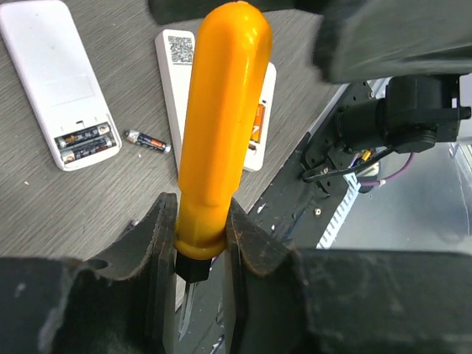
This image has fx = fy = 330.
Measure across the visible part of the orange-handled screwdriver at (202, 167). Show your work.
Real size ≈ 1.8 cm
Opposite edges: (181, 164), (240, 175)
Size in the image = sqrt((240 - 181)^2 + (175 - 164)^2) = 60 px
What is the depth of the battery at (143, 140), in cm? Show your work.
Real size ≈ 4.4 cm
Opposite edges: (125, 133), (170, 151)
Size in the image = sqrt((170 - 125)^2 + (151 - 133)^2) = 48 px
Distance from the camera = focal length * real size / size in the image = 330 * 4.4 / 48 = 30.3 cm
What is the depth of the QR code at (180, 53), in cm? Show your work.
Real size ≈ 2.6 cm
Opposite edges: (180, 37), (180, 63)
Size in the image = 63 - 37 = 26 px
Distance from the camera = focal length * real size / size in the image = 330 * 2.6 / 26 = 33.0 cm
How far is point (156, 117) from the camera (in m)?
0.314
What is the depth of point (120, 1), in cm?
30.7
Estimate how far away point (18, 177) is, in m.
0.246
